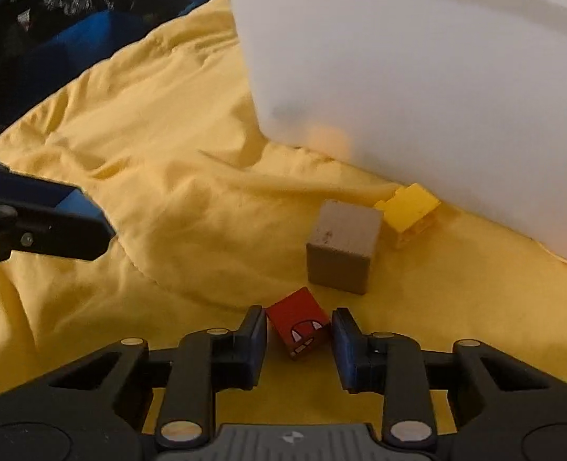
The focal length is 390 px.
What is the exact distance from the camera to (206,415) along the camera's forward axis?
6.1cm

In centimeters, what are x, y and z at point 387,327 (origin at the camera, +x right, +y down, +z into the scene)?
(4.4, 4.1, 15.8)

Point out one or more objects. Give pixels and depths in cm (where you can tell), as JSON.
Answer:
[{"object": "brown wooden cube", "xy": [344, 246], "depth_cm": 15.8}, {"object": "dark blue bag", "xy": [41, 30]}, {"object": "white plastic bin", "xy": [460, 93], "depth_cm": 14.4}, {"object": "yellow brick", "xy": [408, 214], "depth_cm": 18.0}, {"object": "small red cube", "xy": [298, 328], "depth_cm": 14.2}]

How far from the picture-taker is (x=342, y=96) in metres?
0.19

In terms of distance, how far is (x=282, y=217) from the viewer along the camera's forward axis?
202 millimetres

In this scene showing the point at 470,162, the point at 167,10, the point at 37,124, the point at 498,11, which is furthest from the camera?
the point at 167,10

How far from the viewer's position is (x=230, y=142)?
0.784 feet

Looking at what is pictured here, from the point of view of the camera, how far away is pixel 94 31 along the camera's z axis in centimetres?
54.4

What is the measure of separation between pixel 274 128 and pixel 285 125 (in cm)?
1.1

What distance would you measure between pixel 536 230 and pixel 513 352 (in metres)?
0.07

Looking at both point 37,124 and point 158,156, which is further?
point 37,124

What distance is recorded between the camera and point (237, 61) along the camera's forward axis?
313 mm

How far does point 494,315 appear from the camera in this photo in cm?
15.3

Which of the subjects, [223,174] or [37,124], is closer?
[223,174]

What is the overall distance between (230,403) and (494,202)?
154mm

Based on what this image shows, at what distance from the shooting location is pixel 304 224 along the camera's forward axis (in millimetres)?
198

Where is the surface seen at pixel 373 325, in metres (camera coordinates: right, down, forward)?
(0.038, 0.040, 0.160)

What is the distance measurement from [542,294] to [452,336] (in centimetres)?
5.3
